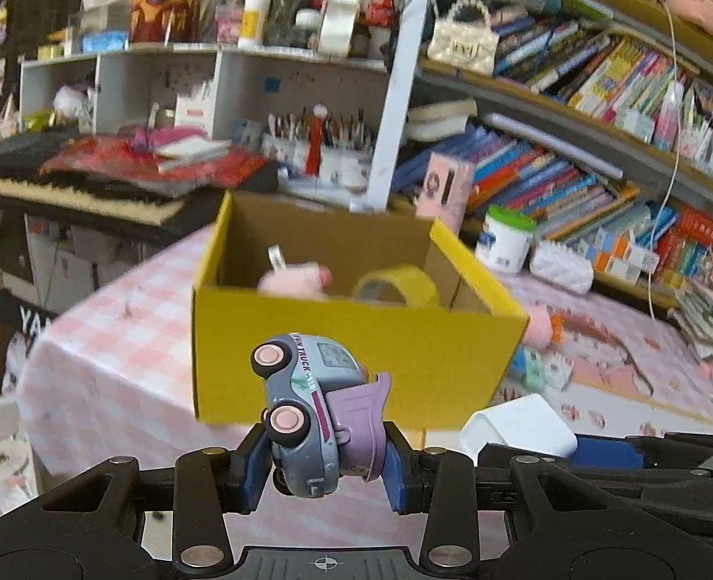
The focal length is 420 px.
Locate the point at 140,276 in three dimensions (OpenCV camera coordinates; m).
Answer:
(-0.263, -0.021, 0.469)

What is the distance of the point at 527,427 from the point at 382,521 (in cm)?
17.4

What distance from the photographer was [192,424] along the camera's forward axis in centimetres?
31.3

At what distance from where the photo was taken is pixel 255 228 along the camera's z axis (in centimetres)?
45.2

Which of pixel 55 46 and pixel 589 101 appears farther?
pixel 55 46

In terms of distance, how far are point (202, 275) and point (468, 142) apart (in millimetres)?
718

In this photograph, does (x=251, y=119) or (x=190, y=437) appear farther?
(x=251, y=119)

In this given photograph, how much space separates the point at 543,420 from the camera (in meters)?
0.199

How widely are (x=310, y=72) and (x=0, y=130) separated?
1.411m

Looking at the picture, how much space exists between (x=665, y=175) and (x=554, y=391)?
2.537 ft

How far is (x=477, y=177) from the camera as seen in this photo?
0.841 m

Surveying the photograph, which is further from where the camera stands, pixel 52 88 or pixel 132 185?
pixel 52 88

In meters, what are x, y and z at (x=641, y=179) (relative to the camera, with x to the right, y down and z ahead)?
(0.661, -0.270, 0.795)

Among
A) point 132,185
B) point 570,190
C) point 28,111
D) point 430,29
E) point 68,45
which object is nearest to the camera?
point 132,185

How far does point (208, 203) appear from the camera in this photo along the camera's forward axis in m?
0.676

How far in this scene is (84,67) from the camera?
3.490 feet

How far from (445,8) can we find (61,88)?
1.173 meters

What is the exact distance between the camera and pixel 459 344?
30.0 centimetres

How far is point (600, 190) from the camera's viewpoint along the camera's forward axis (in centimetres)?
78.4

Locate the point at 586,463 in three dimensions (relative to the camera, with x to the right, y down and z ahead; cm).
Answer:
(12.3, 8.8, 18.5)

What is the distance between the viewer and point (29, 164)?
2.437ft

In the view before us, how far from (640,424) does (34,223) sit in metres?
1.681

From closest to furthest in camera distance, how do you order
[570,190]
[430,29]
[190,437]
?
1. [190,437]
2. [430,29]
3. [570,190]
